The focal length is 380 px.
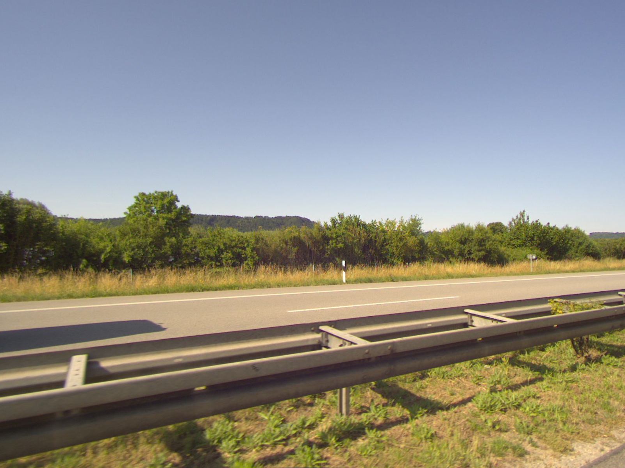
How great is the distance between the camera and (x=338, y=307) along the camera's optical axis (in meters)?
8.91

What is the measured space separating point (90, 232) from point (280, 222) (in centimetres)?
2174

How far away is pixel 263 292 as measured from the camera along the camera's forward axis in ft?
41.2

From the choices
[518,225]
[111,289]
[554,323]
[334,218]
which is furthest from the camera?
[518,225]

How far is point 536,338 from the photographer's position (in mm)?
4116

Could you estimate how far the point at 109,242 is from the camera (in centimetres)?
615

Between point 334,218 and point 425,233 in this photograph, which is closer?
point 334,218

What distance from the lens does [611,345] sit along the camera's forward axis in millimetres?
5312

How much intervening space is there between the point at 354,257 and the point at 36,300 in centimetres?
2626

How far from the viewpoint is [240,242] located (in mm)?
26208

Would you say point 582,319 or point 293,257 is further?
point 293,257

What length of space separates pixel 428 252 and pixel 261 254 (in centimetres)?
1700

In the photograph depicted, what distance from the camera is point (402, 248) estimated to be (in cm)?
3379

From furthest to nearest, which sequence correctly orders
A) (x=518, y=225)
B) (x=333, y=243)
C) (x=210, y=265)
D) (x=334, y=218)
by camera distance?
(x=518, y=225), (x=334, y=218), (x=333, y=243), (x=210, y=265)

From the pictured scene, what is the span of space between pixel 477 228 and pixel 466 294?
26994 mm

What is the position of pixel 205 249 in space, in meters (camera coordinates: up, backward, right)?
(-0.96, -24.96, -6.95)

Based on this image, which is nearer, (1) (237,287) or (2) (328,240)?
(1) (237,287)

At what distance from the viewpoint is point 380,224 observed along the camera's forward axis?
34.4m

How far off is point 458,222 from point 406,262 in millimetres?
9907

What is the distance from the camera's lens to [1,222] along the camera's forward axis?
5.33 meters

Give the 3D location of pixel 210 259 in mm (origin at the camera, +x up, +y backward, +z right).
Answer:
(-1615, -24947, -6620)

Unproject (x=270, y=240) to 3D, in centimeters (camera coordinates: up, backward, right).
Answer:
(-42, -2761, -306)

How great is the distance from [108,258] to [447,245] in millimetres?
34125
